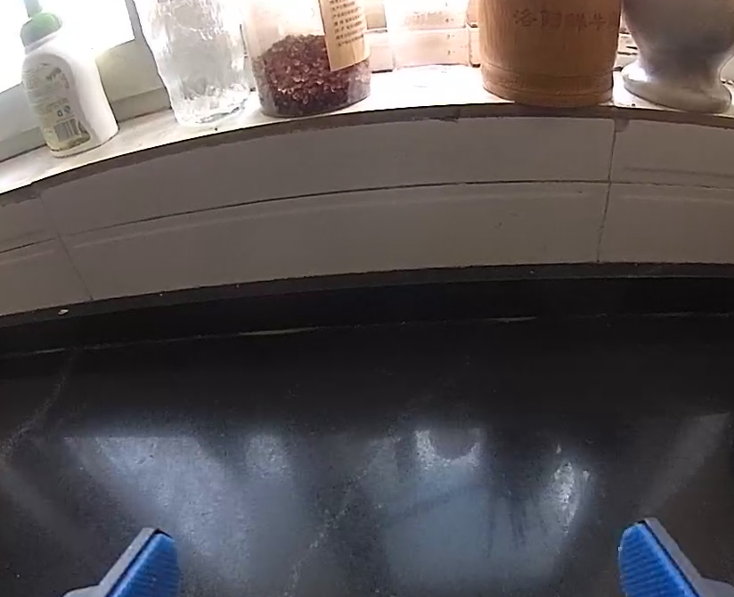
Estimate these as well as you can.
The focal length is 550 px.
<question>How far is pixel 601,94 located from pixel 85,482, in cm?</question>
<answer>45.9 cm</answer>
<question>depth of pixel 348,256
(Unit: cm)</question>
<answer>42.3 cm</answer>
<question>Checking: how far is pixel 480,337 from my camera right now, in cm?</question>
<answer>41.7 cm</answer>
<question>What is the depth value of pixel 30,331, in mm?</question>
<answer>477 mm</answer>
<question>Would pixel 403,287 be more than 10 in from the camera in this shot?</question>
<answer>Yes</answer>
